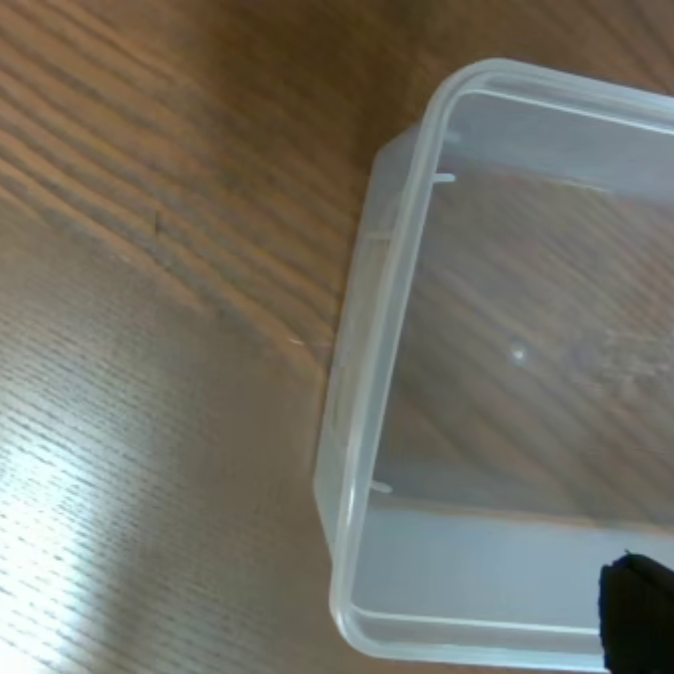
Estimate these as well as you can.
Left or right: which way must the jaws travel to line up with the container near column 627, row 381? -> Right
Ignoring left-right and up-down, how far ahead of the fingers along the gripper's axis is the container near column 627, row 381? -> 207 millimeters
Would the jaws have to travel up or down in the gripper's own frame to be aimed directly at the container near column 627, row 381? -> Down
